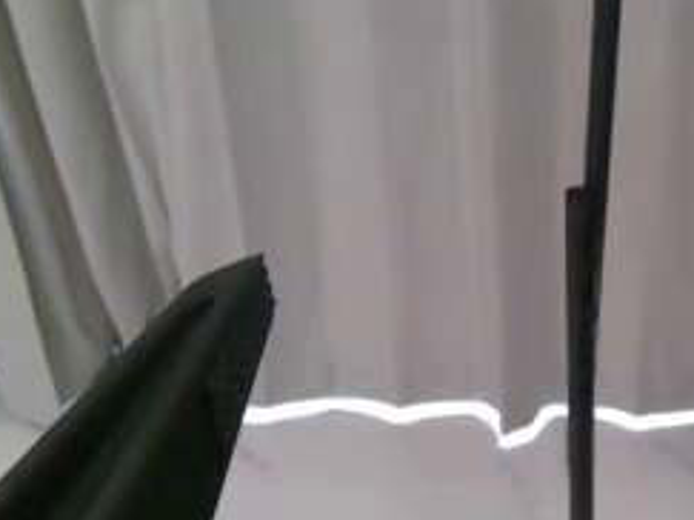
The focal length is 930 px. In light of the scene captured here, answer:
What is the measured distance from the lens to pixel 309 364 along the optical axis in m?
1.768

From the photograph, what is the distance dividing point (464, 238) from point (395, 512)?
1.531 feet

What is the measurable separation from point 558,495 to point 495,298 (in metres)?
0.348

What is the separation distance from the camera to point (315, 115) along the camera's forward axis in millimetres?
1543

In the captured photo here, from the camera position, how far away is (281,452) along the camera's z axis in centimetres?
169.1

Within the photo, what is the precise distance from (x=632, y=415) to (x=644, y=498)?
8.47 inches

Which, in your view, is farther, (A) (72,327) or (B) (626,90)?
(A) (72,327)

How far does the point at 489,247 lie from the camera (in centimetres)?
153.0

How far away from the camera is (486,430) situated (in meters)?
1.674

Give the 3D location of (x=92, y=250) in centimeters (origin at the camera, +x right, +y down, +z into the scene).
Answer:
(-42.5, -1.4, 174.2)

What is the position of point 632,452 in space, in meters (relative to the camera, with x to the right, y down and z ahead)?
(0.506, 0.343, 1.569)

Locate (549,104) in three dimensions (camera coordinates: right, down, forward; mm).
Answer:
(320, -244, 1431)

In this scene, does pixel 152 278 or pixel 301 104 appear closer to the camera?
pixel 301 104

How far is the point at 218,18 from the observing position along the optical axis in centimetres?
147.7

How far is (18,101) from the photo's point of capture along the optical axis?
1613 millimetres

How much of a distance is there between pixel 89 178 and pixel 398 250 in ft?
1.732

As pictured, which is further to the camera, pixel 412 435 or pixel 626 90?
pixel 412 435

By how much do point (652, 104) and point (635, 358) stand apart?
474 mm

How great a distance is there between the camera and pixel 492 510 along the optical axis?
148.1 cm

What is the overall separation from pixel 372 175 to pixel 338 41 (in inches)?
8.70

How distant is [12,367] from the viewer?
5.818ft
